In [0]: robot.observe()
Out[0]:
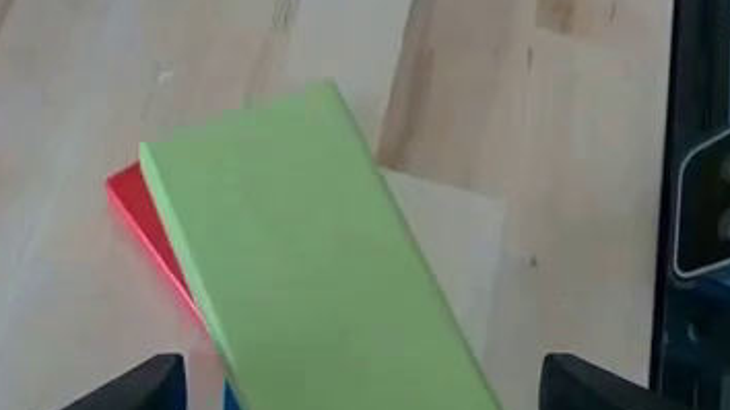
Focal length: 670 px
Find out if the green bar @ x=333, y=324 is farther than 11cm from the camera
no
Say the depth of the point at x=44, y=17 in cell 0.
about 21.1cm
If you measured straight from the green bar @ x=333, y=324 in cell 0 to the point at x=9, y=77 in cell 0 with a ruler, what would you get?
about 16.7cm
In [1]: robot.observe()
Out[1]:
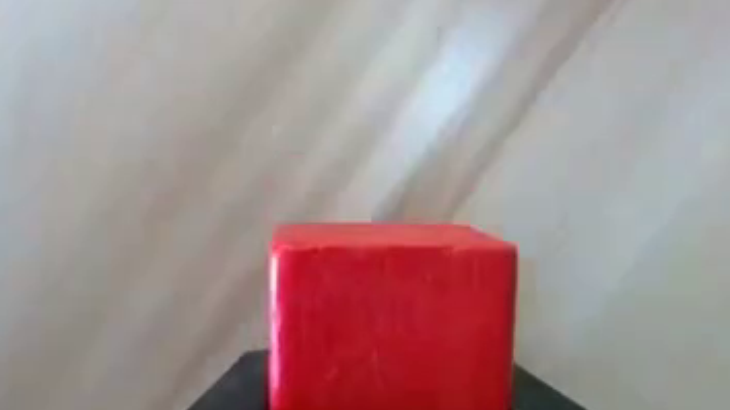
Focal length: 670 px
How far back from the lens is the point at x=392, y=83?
about 12.8cm
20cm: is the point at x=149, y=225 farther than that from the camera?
no
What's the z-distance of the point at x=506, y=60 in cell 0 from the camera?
about 23.9cm
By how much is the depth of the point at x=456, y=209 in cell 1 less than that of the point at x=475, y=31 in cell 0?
11.3cm
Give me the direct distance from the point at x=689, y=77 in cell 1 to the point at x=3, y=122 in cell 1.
about 12.9cm
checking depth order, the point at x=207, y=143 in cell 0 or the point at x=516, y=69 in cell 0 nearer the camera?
the point at x=207, y=143 in cell 0
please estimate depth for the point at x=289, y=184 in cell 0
about 8.9cm
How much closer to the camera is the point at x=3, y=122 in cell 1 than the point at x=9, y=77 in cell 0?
8.2cm
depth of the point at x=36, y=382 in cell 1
about 11.6cm
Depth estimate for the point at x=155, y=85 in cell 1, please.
about 12.3cm
